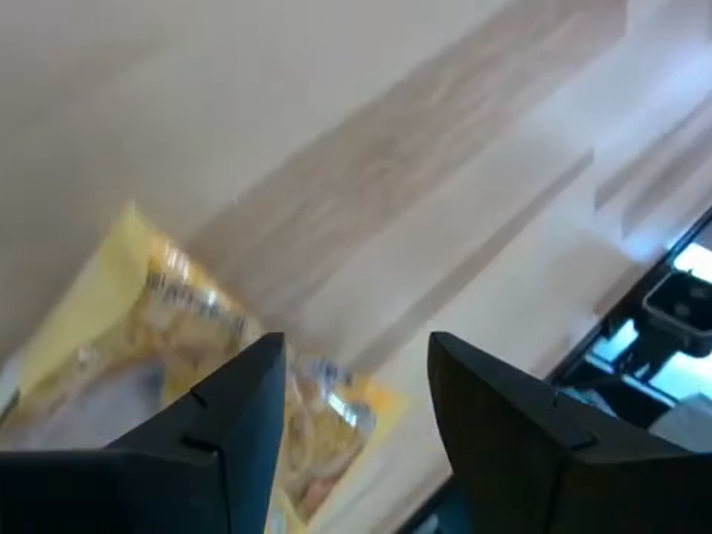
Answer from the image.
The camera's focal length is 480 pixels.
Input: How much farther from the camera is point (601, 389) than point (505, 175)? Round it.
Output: Estimated 4 in.
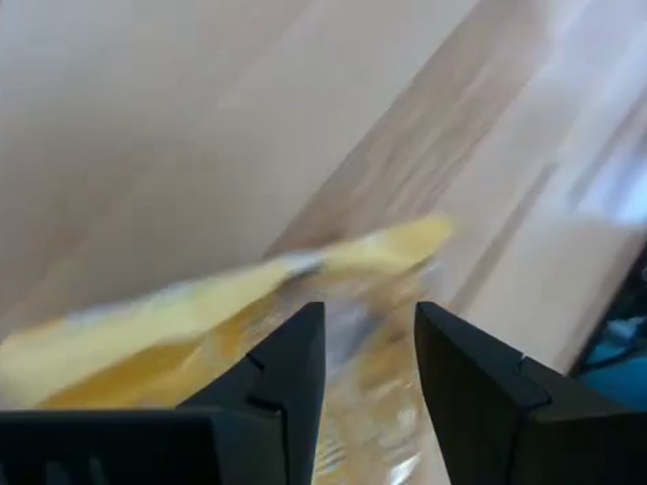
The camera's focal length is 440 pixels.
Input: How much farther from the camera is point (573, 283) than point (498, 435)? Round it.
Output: Estimated 8 in.
